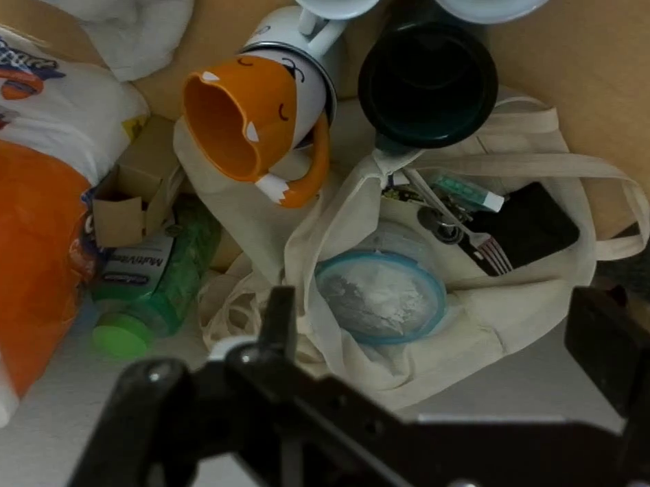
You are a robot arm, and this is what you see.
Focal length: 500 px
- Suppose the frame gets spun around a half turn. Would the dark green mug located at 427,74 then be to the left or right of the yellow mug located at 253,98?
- Left.
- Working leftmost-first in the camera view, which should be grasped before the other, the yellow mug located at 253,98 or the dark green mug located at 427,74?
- The yellow mug.
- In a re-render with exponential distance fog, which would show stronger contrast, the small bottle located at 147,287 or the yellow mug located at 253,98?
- The yellow mug.
